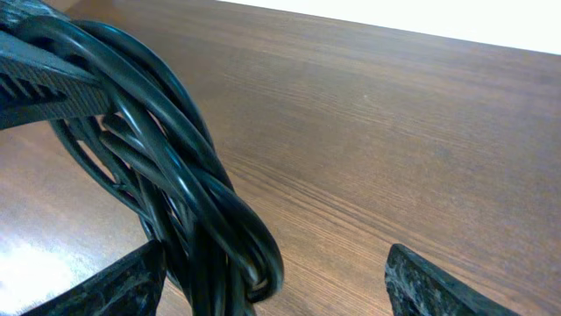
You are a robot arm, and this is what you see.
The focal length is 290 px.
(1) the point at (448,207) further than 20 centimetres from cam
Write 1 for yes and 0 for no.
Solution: 1
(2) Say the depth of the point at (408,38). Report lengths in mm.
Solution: I'd say 539 millimetres.
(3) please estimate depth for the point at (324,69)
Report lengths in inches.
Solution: Maybe 20.9 inches.
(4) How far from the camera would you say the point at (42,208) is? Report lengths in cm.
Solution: It's 45.8 centimetres away.
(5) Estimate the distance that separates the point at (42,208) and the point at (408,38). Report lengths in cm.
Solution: Estimated: 70.9 centimetres.
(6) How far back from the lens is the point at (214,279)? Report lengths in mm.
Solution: 91 millimetres.
